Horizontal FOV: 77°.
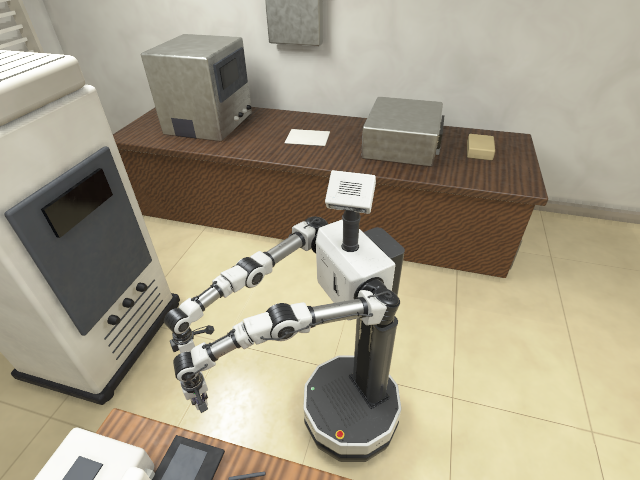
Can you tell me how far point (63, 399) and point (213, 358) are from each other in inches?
80.44

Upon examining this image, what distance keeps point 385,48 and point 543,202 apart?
1.941 meters

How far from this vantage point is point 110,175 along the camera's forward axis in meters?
2.260

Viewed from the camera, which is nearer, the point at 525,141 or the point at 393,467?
the point at 393,467

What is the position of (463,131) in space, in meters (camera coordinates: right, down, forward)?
(1.292, -0.977, 3.598)

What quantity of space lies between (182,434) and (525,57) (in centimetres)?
368.7

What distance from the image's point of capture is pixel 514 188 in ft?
9.393

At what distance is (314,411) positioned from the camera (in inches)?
87.87

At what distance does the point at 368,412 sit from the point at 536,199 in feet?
6.040

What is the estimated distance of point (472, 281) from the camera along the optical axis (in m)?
3.335

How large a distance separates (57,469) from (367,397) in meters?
1.463

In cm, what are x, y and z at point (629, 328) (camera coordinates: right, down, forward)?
(227.9, 65.2, 294.3)

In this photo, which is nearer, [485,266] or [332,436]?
[332,436]

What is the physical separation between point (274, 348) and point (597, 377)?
7.134ft

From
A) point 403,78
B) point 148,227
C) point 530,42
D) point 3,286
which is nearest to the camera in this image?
point 3,286

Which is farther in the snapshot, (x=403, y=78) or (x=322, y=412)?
(x=403, y=78)

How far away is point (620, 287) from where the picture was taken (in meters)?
3.258

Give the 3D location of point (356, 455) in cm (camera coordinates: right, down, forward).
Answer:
(20.0, 117.9, 218.7)

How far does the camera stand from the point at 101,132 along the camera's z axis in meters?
2.193

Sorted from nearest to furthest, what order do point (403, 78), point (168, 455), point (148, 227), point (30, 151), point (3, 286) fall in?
point (168, 455), point (30, 151), point (3, 286), point (403, 78), point (148, 227)

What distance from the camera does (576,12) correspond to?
10.093 ft

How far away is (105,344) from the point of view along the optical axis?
249.8 cm

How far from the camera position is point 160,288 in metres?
2.966
